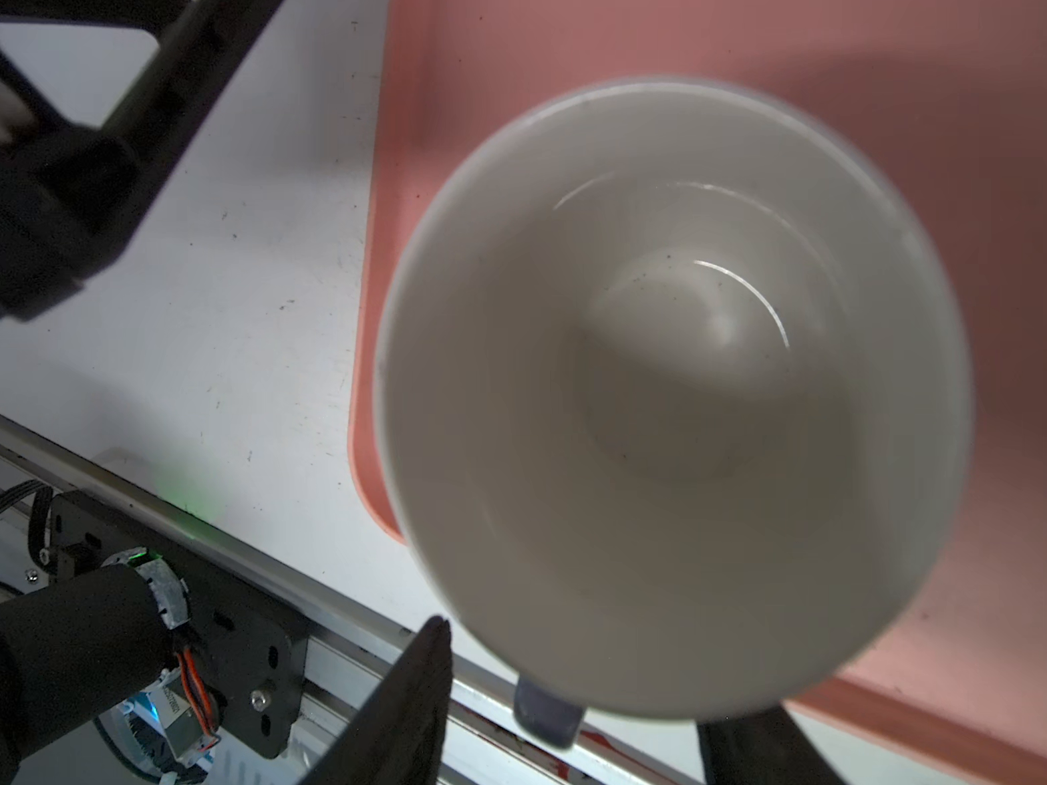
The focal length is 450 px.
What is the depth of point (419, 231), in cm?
7.6
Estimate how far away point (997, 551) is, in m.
0.122
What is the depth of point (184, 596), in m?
0.230
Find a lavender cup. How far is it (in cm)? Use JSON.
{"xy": [674, 401], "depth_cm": 13.6}
